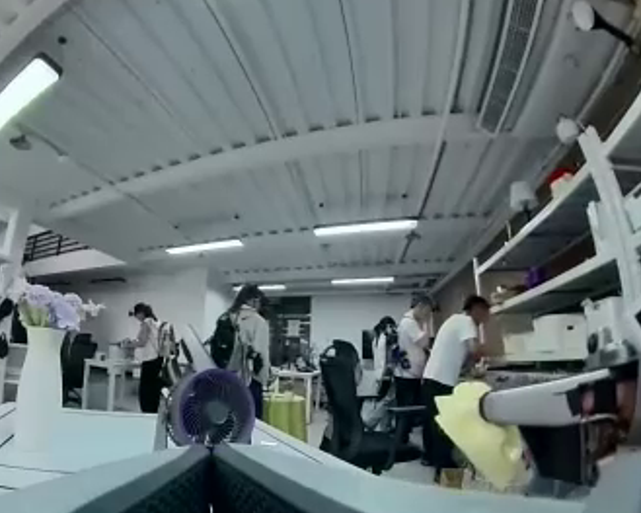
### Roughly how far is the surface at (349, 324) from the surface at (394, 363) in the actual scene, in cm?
241.3 cm

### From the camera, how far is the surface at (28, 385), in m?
0.317 m

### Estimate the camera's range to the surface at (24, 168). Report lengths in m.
2.215 m

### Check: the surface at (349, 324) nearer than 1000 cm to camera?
Yes

